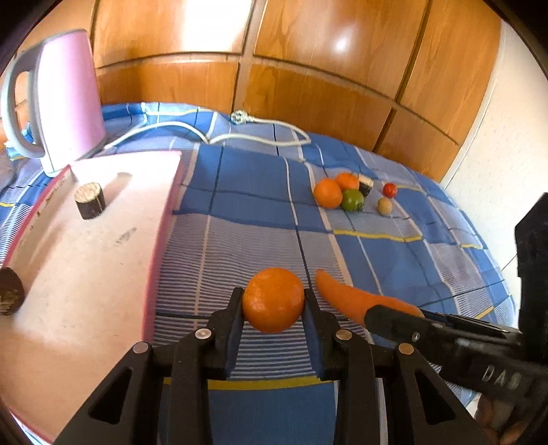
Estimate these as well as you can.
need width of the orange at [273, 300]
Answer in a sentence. The breadth of the orange at [273, 300] is about 3.1 centimetres.
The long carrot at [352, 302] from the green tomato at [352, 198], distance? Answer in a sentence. Taking depth into account, the long carrot at [352, 302] and the green tomato at [352, 198] are 16.3 centimetres apart.
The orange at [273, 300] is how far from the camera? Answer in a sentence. The z-distance from the camera to the orange at [273, 300] is 9.6 centimetres.
